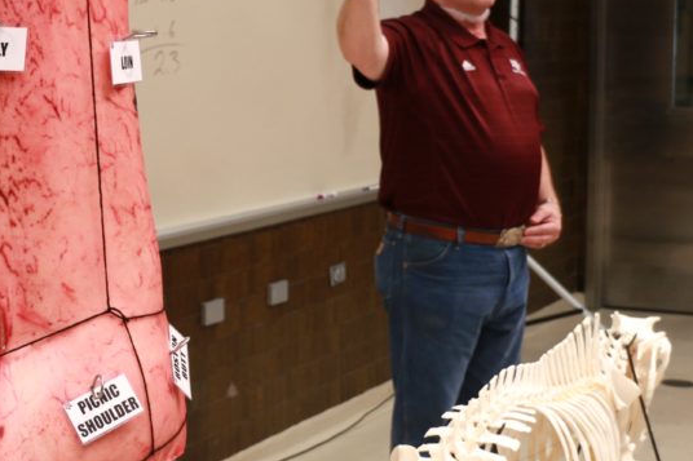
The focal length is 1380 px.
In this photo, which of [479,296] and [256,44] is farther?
[256,44]

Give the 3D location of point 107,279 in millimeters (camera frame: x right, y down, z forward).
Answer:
(-189, 39, 1101)

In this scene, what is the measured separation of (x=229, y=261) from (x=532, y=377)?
7.20ft

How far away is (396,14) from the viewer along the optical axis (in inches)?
219

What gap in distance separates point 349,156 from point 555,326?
86.0 inches

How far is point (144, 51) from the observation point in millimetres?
4165

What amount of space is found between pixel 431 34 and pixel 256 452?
79.5 inches

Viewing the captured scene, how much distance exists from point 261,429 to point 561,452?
2.37m

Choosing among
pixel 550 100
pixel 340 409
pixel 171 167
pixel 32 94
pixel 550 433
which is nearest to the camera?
pixel 32 94

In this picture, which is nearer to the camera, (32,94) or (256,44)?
(32,94)

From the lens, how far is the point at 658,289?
759cm

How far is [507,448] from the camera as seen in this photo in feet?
7.20

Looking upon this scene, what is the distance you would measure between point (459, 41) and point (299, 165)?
171 centimetres

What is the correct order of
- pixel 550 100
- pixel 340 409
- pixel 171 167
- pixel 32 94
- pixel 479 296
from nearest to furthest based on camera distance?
1. pixel 32 94
2. pixel 479 296
3. pixel 171 167
4. pixel 340 409
5. pixel 550 100

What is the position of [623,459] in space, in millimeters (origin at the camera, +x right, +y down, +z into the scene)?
(540, 446, 2708)

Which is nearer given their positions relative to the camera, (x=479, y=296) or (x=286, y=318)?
(x=479, y=296)

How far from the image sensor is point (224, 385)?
15.5ft

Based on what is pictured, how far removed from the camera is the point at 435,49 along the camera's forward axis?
134 inches

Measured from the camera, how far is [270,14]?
4782 mm

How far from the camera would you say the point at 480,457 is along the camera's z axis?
2.09m

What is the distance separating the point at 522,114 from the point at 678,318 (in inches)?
165

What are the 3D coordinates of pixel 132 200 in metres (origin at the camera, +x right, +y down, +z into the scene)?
(-0.17, -0.02, 1.13)

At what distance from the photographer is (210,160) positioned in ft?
14.8
